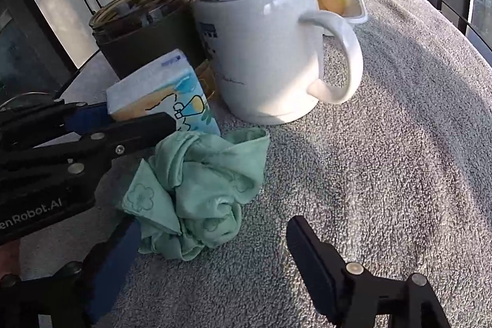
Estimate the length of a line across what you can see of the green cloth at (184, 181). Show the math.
Physical size ≈ 5.7 cm
Edge pixels: (142, 160), (241, 210)
Size in the image = √((241 − 142)² + (210 − 160)²) = 111 px
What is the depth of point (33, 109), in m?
0.132
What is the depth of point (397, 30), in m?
0.216
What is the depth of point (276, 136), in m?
0.173
